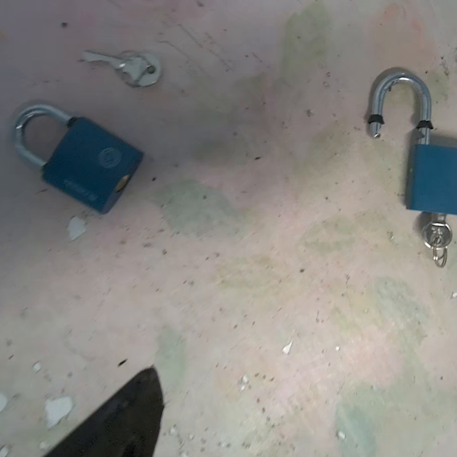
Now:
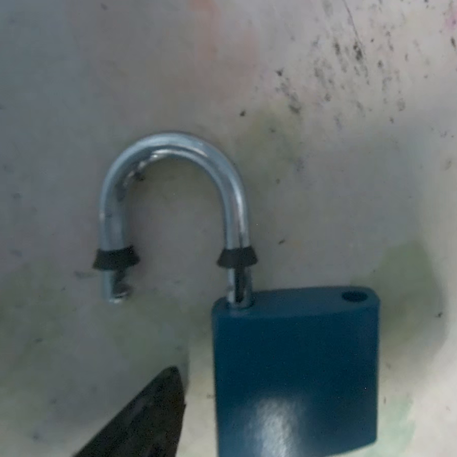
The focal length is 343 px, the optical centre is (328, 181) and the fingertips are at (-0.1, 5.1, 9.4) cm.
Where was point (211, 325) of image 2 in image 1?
[407, 156]
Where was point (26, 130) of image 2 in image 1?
[347, 66]
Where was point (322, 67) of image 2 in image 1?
out of view
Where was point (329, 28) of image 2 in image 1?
out of view
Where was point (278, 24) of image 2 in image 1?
[443, 39]
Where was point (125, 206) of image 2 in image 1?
[383, 99]
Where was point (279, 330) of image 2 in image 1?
[442, 153]
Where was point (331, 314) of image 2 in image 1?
out of view
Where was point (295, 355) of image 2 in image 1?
[447, 164]
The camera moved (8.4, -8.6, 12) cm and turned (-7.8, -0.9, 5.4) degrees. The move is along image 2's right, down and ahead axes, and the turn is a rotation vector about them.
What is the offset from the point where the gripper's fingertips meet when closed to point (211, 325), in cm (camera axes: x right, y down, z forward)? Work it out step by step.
Same point in image 1: (407, 156)
Lens distortion: small
With the camera's turn undone = (407, 156) rotated by (7.8, 0.9, -5.4) degrees = (409, 100)
Parallax in y = 100 - 325 = -225 px
Pixels from centre = 100 - 181 = -81 px
Depth = (focal length × move down - pixels from centre × move ahead) / parallax = (343 × (-8.6) - (-81) × 12) / (-225) = (-2949.8 - (-972)) / (-225) = -1977.8 / (-225) = 8.8 cm
Right of the camera ≈ -3.0 cm
Down from the camera ≈ 3.4 cm
From the fingertips = (right, down, depth) - fingertips = (-3.0, 3.4, 8.8) - (-0.1, 5.1, 9.4) = (-2.9, -1.7, -0.6) cm
Would the fingertips close on that exact spot? maybe
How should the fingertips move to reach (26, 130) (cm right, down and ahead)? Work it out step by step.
Same point in image 1: (347, 66)
Lens distortion: small
With the camera's turn undone = (347, 66) rotated by (7.8, 0.9, -5.4) degrees = (340, 10)
Parallax in x = 340 - 26 = 314 px
Pixels from centre = 340 - 328 = 12 px
Depth = (focal length × move right - pixels from centre × move ahead) / parallax = (343 × 8.4 - 12 × 12) / 314 = (2881.2 - 144) / 314 = 2737.2 / 314 = 8.7 cm
Right of the camera = (x - centre x) × depth / focal length = (26 - 328) × 8.7 / 343 = -7.7 cm
Down from the camera = (y - centre y) × depth / focal length = (130 - 181) × 8.7 / 343 = -1.3 cm
From the fingertips = (right, down, depth) - fingertips = (-7.7, -1.3, 8.7) - (-0.1, 5.1, 9.4) = (-7.6, -6.4, -0.7) cm
Would the fingertips close on that exact spot? no
